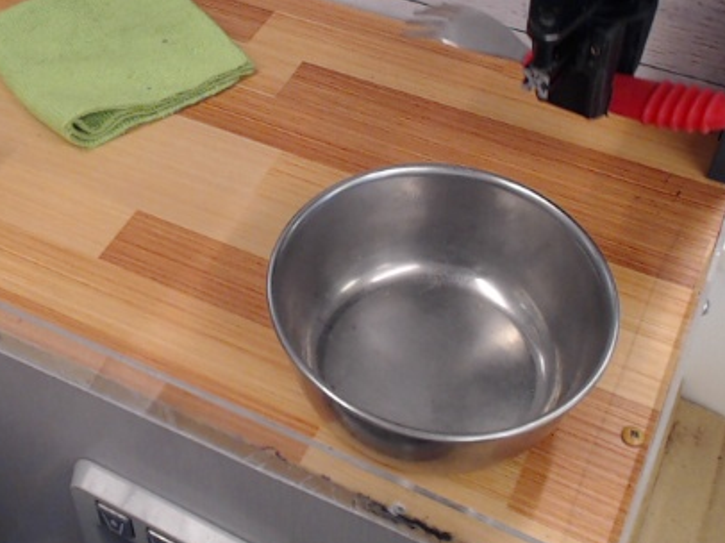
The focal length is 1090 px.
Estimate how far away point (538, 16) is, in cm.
36.3
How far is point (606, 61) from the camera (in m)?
0.384
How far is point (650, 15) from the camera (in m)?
0.413
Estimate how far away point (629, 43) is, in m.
0.419
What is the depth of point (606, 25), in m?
0.379
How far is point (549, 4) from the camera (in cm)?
36.7
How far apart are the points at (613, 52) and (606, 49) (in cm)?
0.9
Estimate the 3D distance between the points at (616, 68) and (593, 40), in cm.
5.9
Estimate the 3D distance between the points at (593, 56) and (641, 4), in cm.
3.8
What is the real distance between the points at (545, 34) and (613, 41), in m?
0.039
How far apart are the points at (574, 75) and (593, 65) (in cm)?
2.1
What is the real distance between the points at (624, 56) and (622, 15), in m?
0.019
